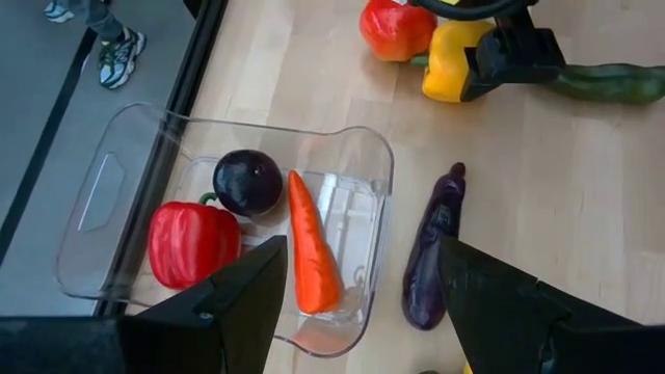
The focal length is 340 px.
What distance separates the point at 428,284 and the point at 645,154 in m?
0.257

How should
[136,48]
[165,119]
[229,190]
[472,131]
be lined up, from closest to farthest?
[229,190]
[472,131]
[165,119]
[136,48]

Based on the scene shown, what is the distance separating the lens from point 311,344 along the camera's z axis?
0.321 meters

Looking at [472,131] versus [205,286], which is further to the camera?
[472,131]

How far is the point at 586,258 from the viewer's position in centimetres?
30.9

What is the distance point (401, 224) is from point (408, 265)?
0.157 ft

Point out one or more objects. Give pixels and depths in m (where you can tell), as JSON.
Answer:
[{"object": "clear plastic bin", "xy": [357, 140]}, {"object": "red pepper", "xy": [192, 241], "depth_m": 0.292}, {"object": "carrot", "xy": [311, 249], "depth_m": 0.313}]

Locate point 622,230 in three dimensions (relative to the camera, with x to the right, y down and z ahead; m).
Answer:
(0.269, 0.037, 0.311)

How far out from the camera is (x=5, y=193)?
1.450 m

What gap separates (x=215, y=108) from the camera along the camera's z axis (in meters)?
0.409

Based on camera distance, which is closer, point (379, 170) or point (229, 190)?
point (229, 190)

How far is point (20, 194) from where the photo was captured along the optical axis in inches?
56.63

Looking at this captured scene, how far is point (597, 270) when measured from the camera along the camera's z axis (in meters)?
0.305

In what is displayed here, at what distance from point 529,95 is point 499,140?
0.064m

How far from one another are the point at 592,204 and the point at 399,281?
201 millimetres

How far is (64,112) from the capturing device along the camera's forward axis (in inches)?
60.41

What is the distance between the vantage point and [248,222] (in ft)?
1.189

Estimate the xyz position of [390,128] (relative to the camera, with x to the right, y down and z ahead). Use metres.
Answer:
(0.060, -0.069, 0.371)
